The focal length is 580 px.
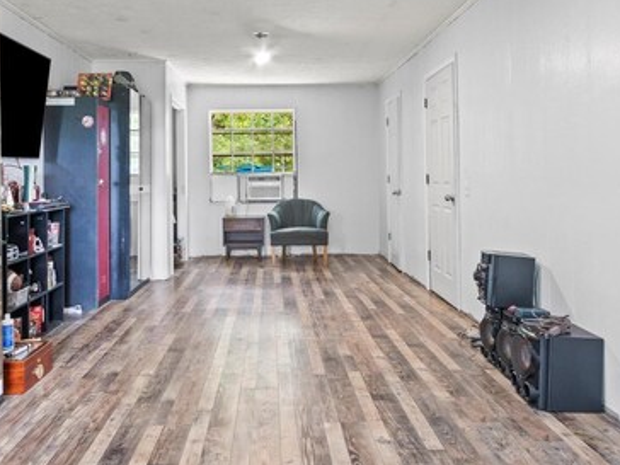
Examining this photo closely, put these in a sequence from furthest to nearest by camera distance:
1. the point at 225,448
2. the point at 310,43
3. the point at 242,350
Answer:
1. the point at 310,43
2. the point at 242,350
3. the point at 225,448

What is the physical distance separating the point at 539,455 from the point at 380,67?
575 cm

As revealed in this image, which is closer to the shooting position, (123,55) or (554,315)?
(554,315)

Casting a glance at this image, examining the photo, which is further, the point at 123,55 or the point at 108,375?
the point at 123,55

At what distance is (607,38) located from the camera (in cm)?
286

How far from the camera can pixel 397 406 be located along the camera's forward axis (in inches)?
121

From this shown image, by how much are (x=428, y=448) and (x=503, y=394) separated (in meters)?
0.85

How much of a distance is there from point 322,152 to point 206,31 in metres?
3.87

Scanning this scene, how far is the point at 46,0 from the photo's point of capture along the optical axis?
14.2ft

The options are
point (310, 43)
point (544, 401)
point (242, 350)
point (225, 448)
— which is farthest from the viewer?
point (310, 43)

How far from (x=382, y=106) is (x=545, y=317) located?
19.2 feet

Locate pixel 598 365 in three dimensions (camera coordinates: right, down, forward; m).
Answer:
(1.42, 0.65, 3.02)

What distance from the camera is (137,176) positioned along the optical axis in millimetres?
6292

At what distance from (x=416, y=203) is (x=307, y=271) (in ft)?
5.61

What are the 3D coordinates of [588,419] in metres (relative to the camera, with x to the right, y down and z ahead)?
(1.33, 0.89, 2.95)

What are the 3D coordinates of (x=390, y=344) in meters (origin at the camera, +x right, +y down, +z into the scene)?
(0.56, 0.78, 4.21)

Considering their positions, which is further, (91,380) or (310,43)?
(310,43)

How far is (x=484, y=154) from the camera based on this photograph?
4.51 m

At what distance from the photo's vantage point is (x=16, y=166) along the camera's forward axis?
14.6 feet

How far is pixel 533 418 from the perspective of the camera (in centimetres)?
296

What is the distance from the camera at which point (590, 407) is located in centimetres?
303

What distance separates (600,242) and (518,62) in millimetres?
1446

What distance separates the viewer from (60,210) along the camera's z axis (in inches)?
195
